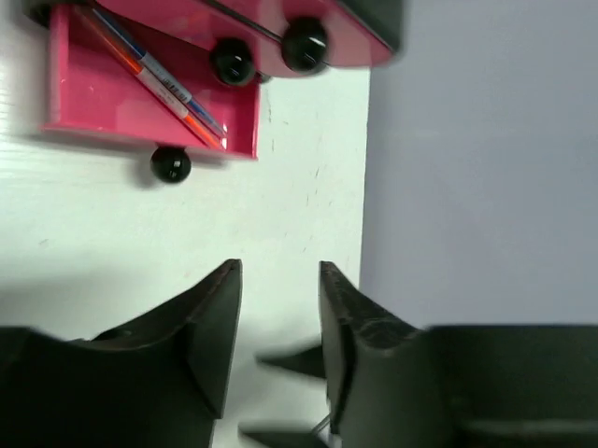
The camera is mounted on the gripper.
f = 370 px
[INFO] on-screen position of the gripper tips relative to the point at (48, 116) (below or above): below
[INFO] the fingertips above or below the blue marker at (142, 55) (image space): below
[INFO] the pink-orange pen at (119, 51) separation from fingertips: 21.5cm
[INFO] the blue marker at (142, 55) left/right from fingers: left by 10.8cm
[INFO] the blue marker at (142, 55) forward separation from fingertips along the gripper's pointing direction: 19.0cm
